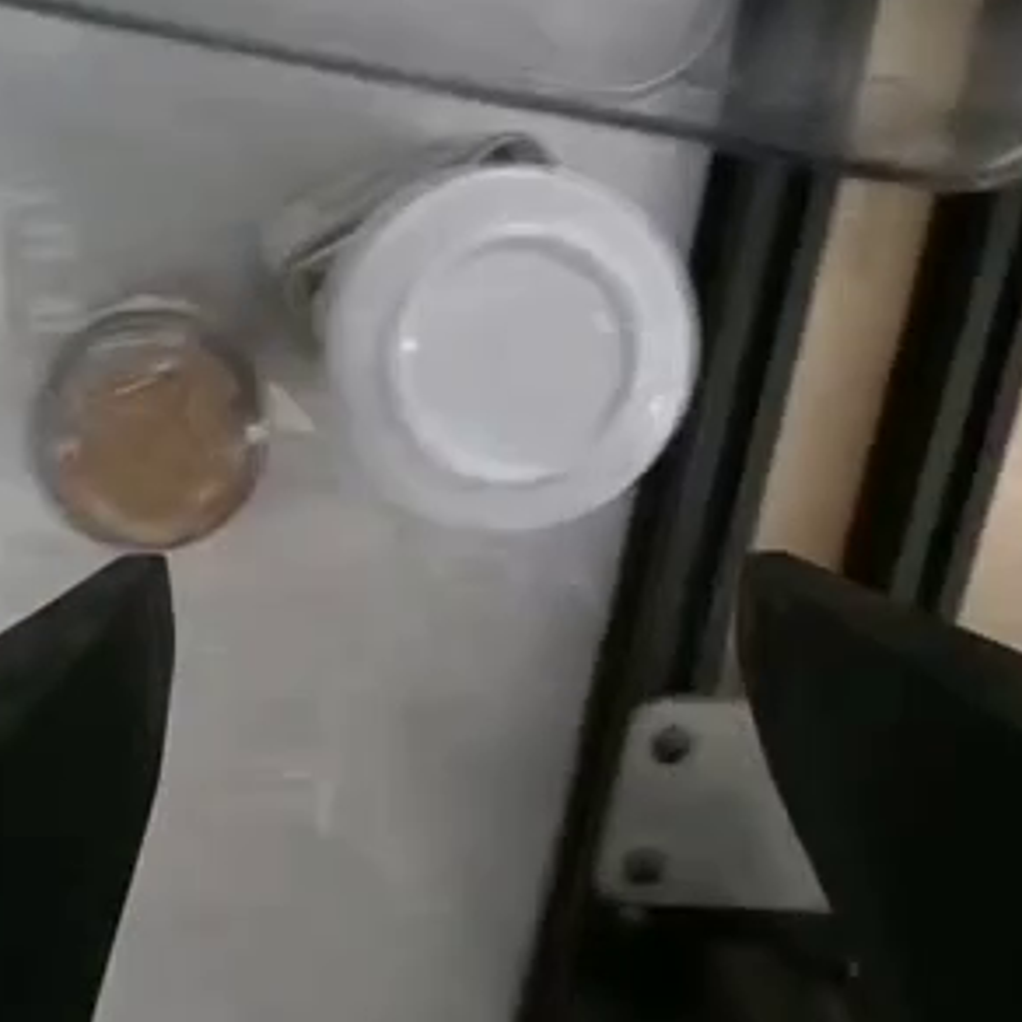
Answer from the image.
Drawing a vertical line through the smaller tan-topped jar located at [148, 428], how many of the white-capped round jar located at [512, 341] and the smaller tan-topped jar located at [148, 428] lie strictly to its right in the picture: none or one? one
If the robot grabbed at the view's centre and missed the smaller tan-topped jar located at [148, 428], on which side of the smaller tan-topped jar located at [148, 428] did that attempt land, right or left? right
